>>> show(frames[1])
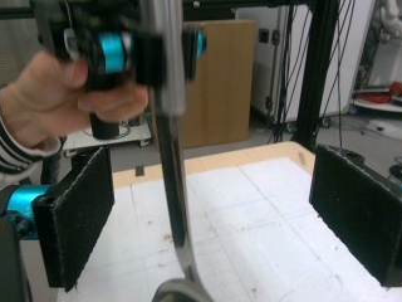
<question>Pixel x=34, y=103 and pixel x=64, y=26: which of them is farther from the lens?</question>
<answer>pixel x=34, y=103</answer>
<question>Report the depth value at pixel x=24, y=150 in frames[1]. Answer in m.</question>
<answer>0.244 m</answer>
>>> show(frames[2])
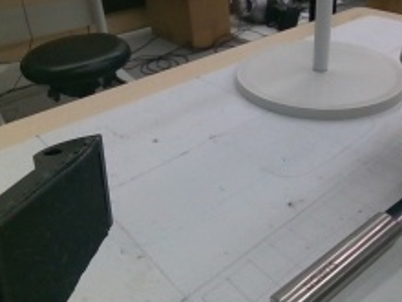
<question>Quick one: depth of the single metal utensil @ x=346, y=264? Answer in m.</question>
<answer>0.238 m</answer>
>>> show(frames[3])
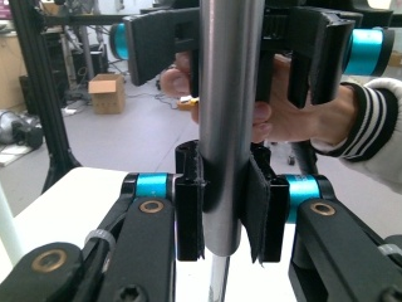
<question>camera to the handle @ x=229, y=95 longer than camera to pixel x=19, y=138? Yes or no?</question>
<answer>no</answer>
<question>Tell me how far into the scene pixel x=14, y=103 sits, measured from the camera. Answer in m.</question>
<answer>2.742 m</answer>
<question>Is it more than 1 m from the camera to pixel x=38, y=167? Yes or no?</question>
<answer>yes</answer>
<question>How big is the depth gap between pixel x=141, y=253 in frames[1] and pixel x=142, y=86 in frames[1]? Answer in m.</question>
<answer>0.307 m</answer>
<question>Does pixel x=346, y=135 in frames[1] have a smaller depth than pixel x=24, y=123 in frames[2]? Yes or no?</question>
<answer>no</answer>
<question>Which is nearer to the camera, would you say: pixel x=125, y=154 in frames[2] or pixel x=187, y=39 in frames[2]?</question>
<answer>pixel x=125, y=154 in frames[2]</answer>
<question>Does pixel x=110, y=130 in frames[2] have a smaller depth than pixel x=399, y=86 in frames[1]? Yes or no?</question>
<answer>yes</answer>
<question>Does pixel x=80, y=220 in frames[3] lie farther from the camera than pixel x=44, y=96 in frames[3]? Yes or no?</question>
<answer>no</answer>
